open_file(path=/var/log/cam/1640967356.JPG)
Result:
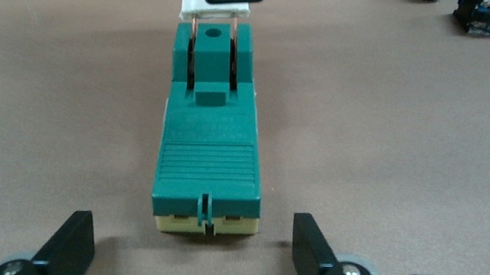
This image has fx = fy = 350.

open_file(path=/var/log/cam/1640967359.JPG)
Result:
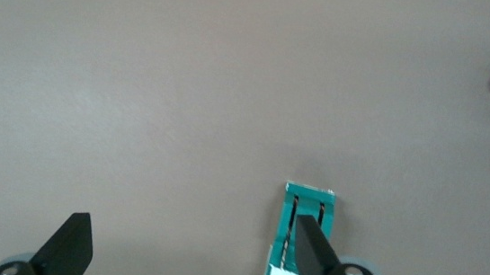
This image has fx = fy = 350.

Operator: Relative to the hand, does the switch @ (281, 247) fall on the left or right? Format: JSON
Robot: {"result": "right"}
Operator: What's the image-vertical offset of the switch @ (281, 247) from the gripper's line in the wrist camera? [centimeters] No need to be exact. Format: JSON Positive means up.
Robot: {"up_cm": -7}
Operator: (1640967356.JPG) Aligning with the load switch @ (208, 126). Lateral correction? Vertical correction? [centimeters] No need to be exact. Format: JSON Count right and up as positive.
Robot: {"right_cm": 1, "up_cm": 5}
